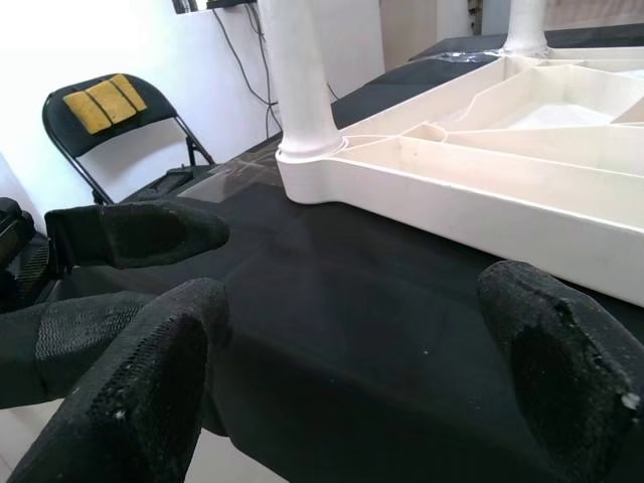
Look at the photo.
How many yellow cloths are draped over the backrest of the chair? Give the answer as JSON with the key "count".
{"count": 1}
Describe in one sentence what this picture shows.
Dark, worn gripper fingers reach over a black-covered surface holding a cream plastic frame with upright posts, with a folding chair by a white wall in the background.
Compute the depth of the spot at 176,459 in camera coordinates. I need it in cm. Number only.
6.8
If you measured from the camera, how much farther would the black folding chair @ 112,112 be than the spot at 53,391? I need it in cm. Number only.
104.7
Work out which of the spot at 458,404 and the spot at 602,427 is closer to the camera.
spot at 602,427
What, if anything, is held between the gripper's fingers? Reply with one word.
Nothing
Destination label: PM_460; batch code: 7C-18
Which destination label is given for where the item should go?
The destination label is PM_460.
